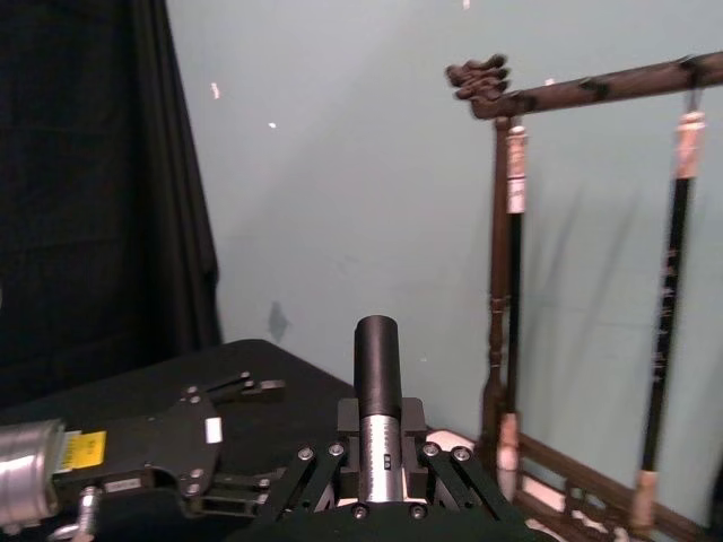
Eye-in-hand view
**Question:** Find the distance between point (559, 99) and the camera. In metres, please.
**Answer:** 0.245

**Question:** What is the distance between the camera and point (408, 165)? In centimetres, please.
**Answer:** 49.4

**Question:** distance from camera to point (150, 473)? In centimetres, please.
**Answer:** 27.4

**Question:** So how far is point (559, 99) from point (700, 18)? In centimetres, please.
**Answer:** 12.8

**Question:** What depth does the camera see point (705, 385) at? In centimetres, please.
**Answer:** 31.2

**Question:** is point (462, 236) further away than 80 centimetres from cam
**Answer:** Nope

